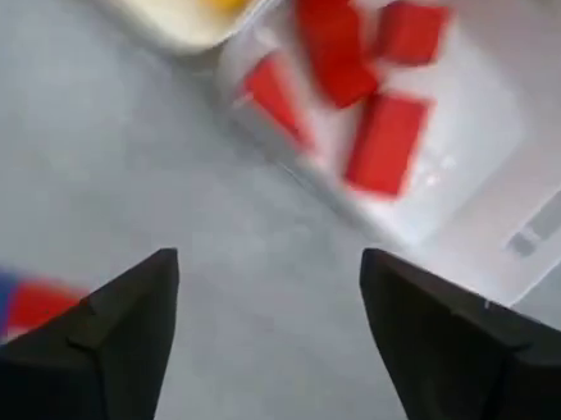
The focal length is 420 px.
The red bin at pixel (541, 209) lies ahead of the gripper tips, along the gripper axis, by 123 mm.
For the fingers to line up with the red bin at pixel (541, 209), the hand should shift 164 mm to the right.
